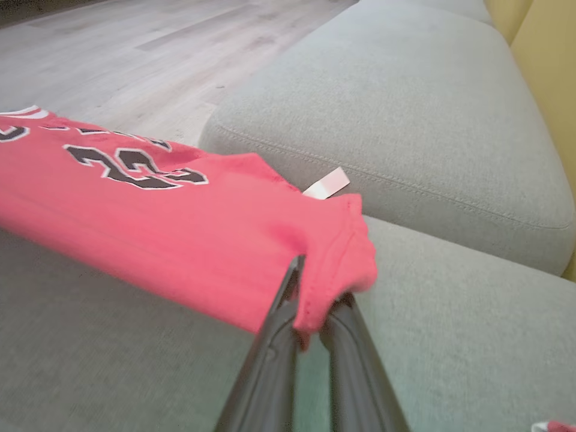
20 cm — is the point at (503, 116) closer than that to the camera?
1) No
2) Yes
1)
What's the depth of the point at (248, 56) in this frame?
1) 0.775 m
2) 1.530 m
2)
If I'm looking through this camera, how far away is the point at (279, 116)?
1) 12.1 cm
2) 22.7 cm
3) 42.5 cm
3)
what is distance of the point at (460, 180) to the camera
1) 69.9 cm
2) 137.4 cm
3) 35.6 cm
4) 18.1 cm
3)
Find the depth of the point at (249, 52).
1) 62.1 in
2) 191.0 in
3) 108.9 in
1)
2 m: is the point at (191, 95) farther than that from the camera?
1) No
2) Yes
1)
